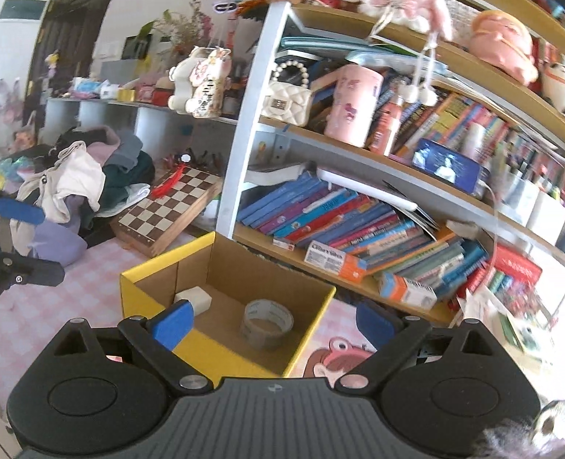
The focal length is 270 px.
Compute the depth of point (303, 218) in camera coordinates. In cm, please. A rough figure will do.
about 67 centimetres
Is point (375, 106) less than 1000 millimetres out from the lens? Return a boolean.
true
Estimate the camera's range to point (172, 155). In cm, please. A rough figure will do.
about 87 centimetres
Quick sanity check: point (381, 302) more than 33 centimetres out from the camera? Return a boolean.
true
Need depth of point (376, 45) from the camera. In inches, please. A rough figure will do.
about 17 inches
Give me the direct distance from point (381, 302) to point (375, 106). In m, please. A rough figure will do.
about 0.43 metres
